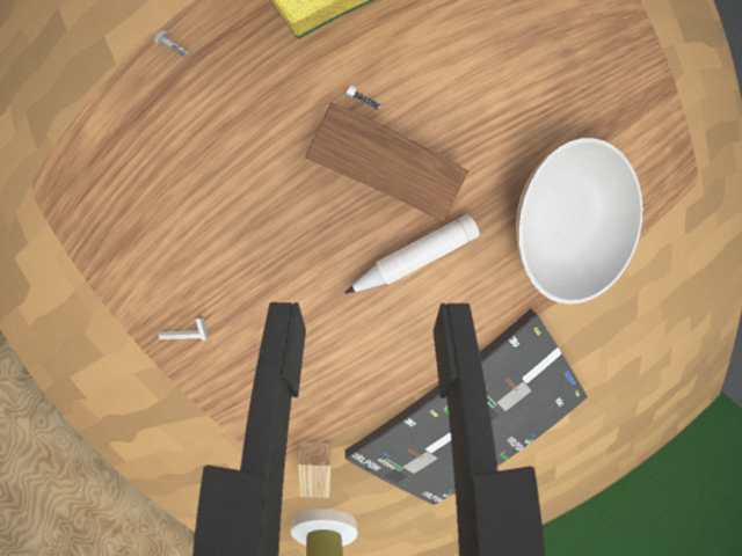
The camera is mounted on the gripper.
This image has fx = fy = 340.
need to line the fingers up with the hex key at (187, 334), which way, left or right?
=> It's left for the hex key at (187, 334).
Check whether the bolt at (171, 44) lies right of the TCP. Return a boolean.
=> false
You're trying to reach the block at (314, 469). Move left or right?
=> Easy: left.
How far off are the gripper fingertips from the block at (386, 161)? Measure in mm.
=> 117 mm in a straight line.
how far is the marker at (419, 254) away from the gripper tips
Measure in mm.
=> 113 mm, roughly.
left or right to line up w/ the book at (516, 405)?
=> That's right.
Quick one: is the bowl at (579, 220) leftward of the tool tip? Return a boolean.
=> false
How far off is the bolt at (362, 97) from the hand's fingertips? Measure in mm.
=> Something like 153 mm.
